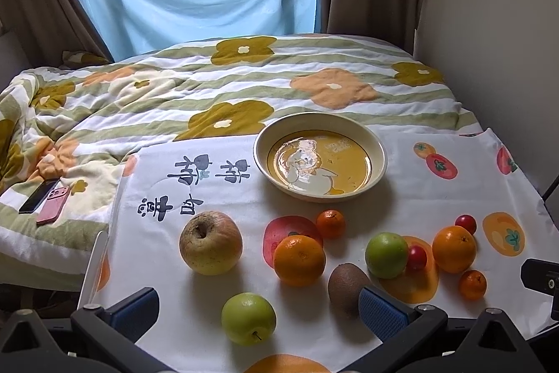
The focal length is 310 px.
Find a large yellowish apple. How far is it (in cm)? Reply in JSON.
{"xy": [210, 242], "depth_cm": 33.0}
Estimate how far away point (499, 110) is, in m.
0.857
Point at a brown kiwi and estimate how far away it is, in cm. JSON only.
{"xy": [347, 288], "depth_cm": 31.4}
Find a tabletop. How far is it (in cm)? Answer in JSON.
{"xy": [409, 189], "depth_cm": 43.9}
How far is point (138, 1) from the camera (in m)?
1.272
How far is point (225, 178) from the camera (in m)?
0.472
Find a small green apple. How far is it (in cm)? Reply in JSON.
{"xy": [248, 318], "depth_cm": 28.9}
